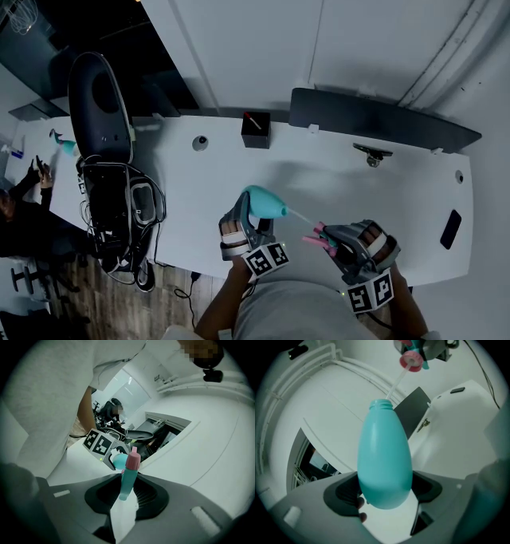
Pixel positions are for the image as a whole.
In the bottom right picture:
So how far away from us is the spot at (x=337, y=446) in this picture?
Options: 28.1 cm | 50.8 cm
50.8 cm
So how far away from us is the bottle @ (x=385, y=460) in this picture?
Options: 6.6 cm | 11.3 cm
6.6 cm
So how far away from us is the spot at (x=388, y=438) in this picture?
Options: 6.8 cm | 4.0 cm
6.8 cm
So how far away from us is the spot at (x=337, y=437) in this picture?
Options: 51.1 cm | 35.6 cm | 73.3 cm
51.1 cm
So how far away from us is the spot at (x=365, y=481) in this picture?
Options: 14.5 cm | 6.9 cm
6.9 cm
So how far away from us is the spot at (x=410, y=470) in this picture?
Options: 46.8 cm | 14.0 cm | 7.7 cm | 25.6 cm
7.7 cm
